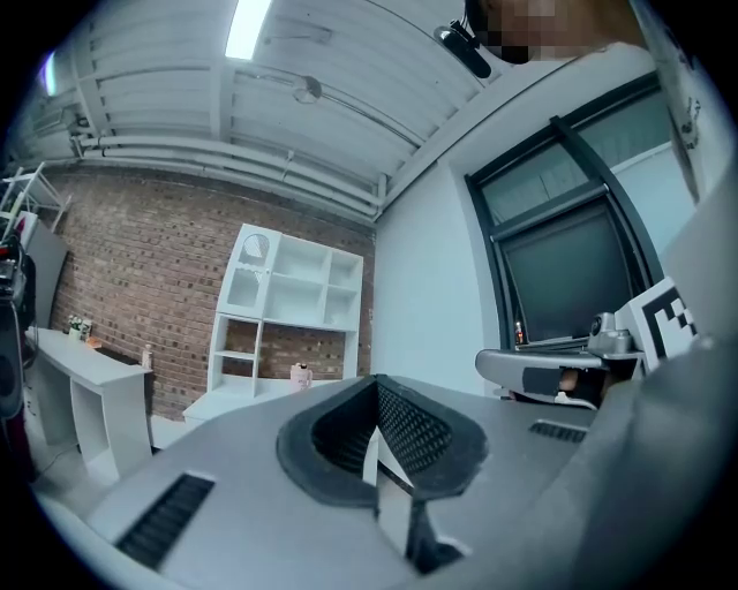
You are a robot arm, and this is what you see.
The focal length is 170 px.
Measured from the camera, the white shelf near (293, 288) is 1.36m away.
Measured from the camera, the spot at pixel (398, 250) is 1.60m away.
Measured from the camera, the spot at pixel (316, 165) is 1.56m away.
Measured from the camera, the spot at pixel (217, 261) is 1.13m away.
Measured from the camera, the spot at pixel (468, 149) is 1.09m away.
Measured from the camera, the spot at pixel (408, 171) is 1.47m away.
The camera is separated from the spot at pixel (262, 217) by 1.40m.
Relative to the camera, the spot at pixel (525, 225) sits at a depth of 0.92m.
